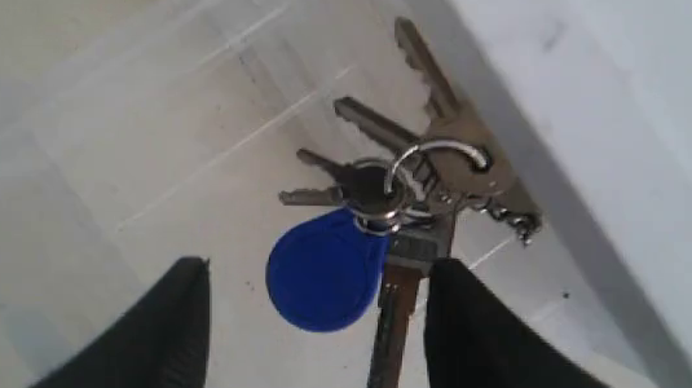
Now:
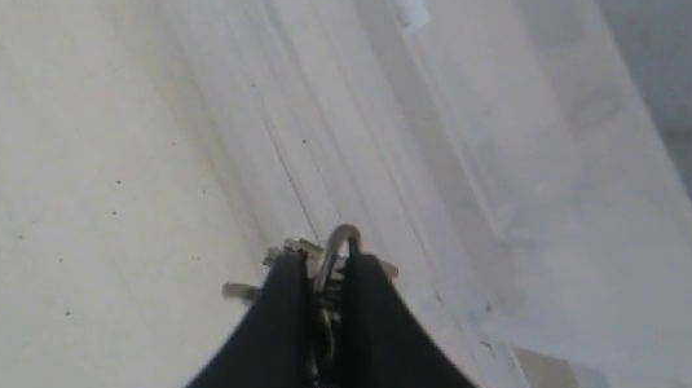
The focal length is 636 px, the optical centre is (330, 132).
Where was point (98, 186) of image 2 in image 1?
out of view
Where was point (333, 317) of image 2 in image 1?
on the gripper
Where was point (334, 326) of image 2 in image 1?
on the gripper
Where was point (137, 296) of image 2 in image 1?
[137, 40]
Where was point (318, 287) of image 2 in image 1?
on the gripper
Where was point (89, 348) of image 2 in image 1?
[108, 82]
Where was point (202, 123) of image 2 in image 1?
out of view
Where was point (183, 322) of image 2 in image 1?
[177, 56]
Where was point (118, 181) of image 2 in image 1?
out of view
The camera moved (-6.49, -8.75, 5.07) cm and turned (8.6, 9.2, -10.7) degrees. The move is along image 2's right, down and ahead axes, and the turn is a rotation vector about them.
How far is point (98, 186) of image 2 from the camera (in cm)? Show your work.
Match in image 1: out of view, so can't triangulate
Depth ≈ 25.9 cm
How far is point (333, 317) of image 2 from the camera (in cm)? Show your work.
Match in image 1: it moves with the camera, so can't triangulate
Depth ≈ 9.8 cm
